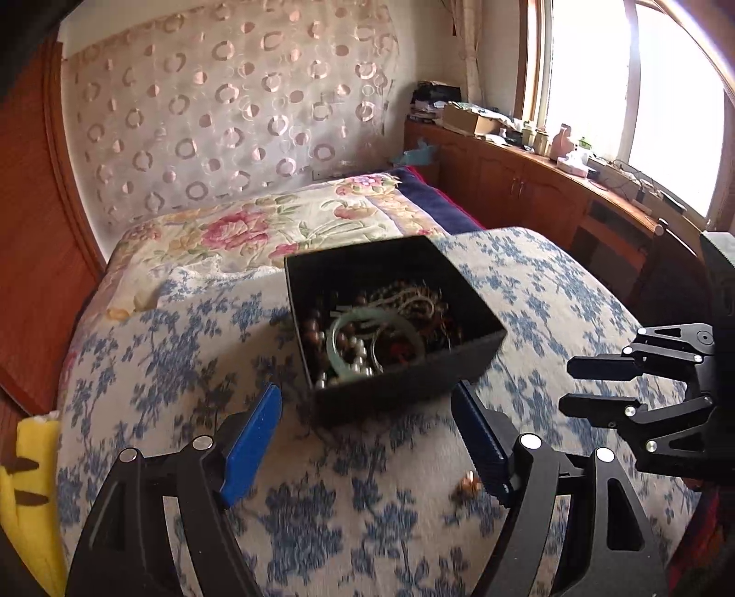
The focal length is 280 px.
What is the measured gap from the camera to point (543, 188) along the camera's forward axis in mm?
1084

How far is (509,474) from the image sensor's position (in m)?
0.062

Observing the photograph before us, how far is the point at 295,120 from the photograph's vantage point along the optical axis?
154.2 cm

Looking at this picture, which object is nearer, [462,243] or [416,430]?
[416,430]

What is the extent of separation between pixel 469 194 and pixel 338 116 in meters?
1.048

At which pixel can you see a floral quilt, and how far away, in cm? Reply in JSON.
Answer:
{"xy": [257, 225], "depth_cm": 97.7}

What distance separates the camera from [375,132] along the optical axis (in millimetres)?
1794

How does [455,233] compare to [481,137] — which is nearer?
[455,233]

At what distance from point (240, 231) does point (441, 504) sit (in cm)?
105.0

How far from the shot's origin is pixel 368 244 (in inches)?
9.37

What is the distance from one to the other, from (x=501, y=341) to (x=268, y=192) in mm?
2037

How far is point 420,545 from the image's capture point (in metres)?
0.122

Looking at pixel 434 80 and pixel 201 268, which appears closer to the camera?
pixel 201 268

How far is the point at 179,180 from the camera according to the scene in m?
1.443

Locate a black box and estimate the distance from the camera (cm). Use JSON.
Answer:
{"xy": [395, 391], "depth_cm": 16.5}

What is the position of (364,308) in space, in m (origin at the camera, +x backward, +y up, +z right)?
(-0.219, 0.003, -0.002)

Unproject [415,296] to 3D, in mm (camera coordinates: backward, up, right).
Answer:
(-247, 14, 43)

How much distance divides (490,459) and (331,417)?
113mm

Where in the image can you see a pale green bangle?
[363, 322]

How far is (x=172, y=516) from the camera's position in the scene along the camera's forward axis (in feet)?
0.386
